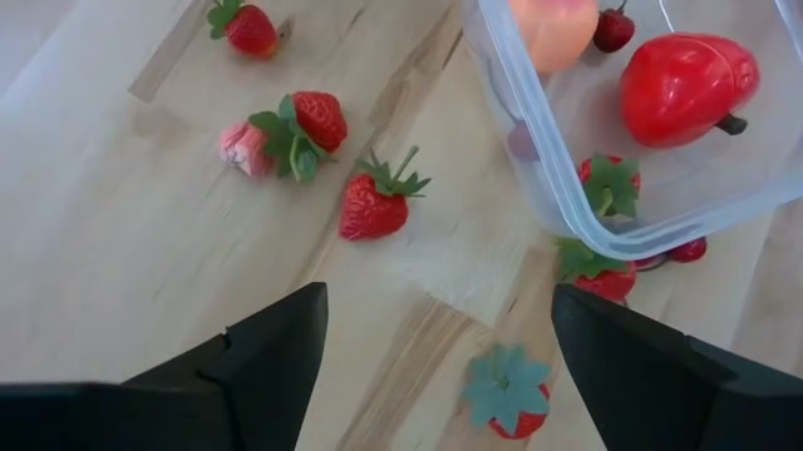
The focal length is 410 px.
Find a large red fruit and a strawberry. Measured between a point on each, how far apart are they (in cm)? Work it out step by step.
Large red fruit: pixel (690, 75), depth ≈ 19.8 cm
Strawberry: pixel (378, 193), depth ≈ 18.9 cm
Gap across the image ≈ 16.4 cm
Depth gap = 19.8 - 18.9 = 0.9 cm
Total distance = √(gap across the image² + depth gap²) = √(16.4² + 0.9²) = 16.4 cm
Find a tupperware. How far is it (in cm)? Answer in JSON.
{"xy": [715, 181], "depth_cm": 25.0}
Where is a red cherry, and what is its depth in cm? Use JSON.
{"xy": [693, 254], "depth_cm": 22.0}
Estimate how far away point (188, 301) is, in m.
0.193
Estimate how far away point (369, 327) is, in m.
0.206
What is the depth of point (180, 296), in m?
0.193
